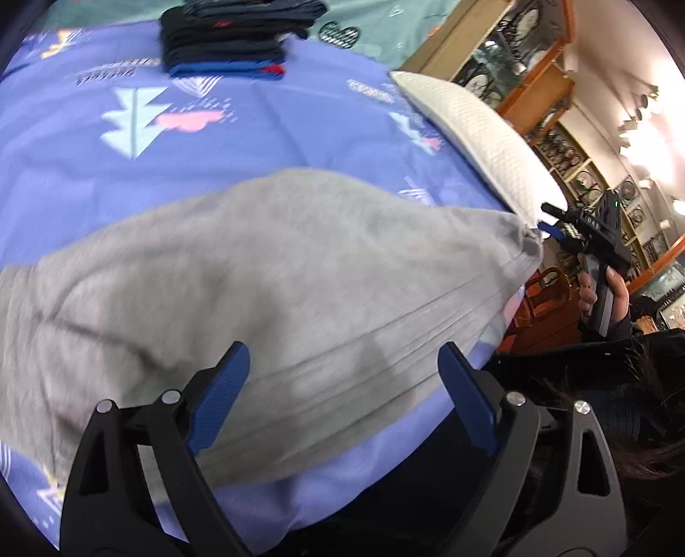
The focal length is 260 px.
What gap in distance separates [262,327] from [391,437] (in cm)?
11.5

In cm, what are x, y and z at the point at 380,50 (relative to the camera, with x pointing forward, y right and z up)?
(67.9, 13.5, 78.6)

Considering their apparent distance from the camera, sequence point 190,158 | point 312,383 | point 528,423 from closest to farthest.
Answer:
point 528,423 → point 312,383 → point 190,158

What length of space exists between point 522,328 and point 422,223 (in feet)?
5.70

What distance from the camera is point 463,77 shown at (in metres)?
1.06

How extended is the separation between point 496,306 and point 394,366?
168 mm

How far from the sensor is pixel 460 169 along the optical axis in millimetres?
632

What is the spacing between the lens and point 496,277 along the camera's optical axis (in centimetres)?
29.4

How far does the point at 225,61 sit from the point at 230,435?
477mm

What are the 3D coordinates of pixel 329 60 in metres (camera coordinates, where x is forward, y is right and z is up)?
(0.517, -0.032, 0.545)

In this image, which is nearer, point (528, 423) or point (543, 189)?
point (528, 423)

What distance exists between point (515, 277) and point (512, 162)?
0.49 m

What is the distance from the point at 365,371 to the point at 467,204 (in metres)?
0.48

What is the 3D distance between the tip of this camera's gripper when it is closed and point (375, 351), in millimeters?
51

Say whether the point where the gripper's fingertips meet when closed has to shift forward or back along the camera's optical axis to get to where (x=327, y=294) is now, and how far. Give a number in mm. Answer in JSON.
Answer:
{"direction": "forward", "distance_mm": 57}

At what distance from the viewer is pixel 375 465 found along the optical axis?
0.456 ft

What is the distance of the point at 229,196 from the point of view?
182 millimetres

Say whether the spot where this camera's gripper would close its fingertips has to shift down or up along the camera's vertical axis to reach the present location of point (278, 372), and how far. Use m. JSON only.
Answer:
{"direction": "down", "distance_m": 0.021}

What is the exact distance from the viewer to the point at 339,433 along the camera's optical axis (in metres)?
0.12

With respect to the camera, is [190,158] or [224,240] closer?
[224,240]

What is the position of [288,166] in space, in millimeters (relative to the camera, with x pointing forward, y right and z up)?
(290, -63, 126)

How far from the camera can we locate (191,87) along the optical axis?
0.899 feet

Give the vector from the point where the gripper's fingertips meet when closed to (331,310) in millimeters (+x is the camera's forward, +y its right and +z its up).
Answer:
(50, -7, 9)

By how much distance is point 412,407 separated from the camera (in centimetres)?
15.1

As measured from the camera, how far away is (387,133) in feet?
1.64

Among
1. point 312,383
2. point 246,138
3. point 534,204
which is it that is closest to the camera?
point 312,383

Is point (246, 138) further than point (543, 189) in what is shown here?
No
